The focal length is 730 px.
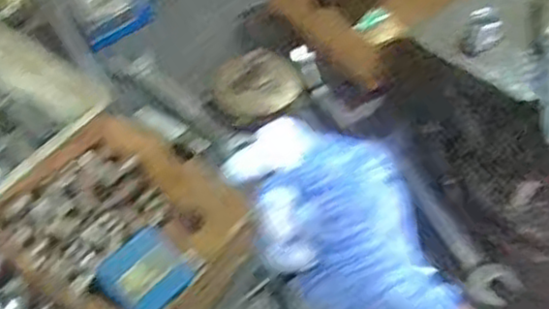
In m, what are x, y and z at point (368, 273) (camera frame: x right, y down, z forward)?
(0.046, 0.059, 0.378)

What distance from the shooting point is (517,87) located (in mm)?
537

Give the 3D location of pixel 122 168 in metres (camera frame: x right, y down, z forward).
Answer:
(-0.120, 0.011, 0.573)

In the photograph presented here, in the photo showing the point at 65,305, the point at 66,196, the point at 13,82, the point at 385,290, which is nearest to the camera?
the point at 385,290

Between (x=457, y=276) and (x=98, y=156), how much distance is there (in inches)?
11.20

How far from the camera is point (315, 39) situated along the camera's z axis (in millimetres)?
696

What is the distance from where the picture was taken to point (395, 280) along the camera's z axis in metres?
0.376

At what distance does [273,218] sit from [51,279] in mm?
195

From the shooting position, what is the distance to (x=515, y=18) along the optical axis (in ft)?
1.817

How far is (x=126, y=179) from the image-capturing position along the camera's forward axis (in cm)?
57.1

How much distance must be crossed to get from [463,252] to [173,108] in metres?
0.265

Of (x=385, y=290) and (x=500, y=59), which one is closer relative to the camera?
(x=385, y=290)

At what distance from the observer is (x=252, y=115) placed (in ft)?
2.017

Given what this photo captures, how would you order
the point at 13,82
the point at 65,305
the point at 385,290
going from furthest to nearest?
1. the point at 13,82
2. the point at 65,305
3. the point at 385,290

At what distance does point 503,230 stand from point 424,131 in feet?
0.311

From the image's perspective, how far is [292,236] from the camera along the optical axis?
39.4 centimetres

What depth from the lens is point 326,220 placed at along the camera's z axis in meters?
0.384

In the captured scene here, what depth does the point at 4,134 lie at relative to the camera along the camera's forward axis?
0.585 m

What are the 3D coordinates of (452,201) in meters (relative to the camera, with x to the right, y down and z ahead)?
(0.140, 0.037, 0.604)

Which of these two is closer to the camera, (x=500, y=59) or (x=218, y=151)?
(x=500, y=59)

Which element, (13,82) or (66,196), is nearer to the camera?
(66,196)

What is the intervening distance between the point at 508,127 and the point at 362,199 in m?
0.214

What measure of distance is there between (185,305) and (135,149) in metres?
0.136
